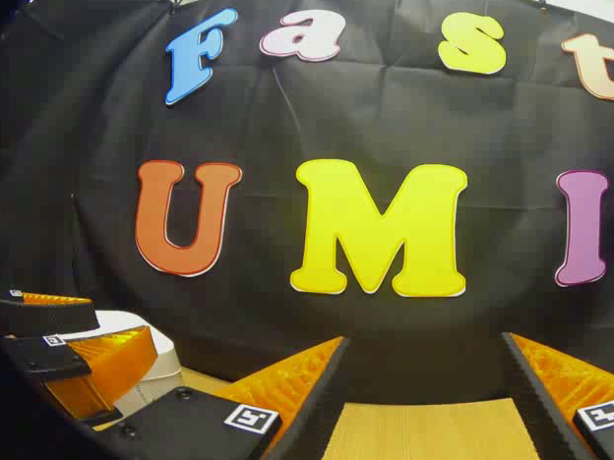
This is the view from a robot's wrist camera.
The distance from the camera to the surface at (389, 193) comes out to 599 mm.
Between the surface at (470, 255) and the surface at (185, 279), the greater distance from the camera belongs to the surface at (185, 279).
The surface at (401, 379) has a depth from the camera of 605 mm.
